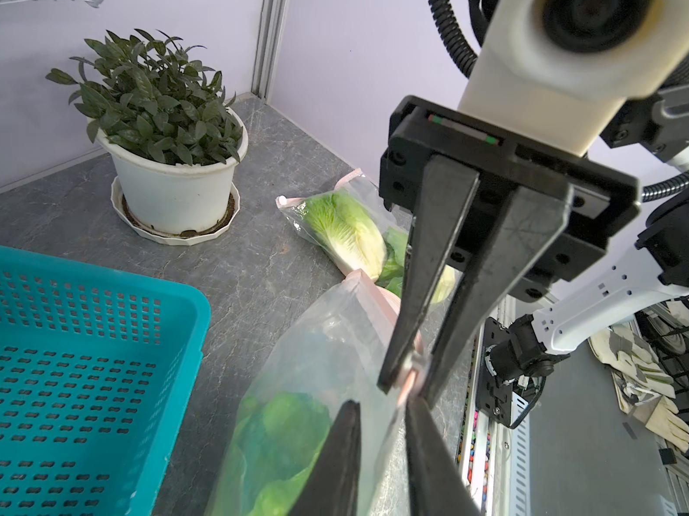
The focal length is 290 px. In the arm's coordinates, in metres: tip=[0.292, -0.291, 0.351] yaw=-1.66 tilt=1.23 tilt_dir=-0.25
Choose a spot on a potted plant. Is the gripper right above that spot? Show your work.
Potted plant: at (173, 129)
Where the gripper would land: (251, 497)
Error right in the picture ≈ -0.193 m
Error up in the picture ≈ 0.306 m
Picture right, in the arm's axes = (cos(yaw), sin(yaw)) = (cos(-1.66), sin(-1.66)) = (-0.089, -0.996)
Picture up, in the arm's axes = (-sin(yaw), cos(yaw)) = (0.996, -0.089)
Move = error right * picture right + error up * picture up = -0.193 * (-0.089, -0.996) + 0.306 * (0.996, -0.089) = (0.322, 0.165) m
Goal = tip + move = (0.292, -0.291) + (0.322, 0.165) = (0.614, -0.126) m
Length of the move = sqrt(0.322^2 + 0.165^2) = 0.362 m
Lined up (within 0.02 m)? 0.362 >= 0.02, so no
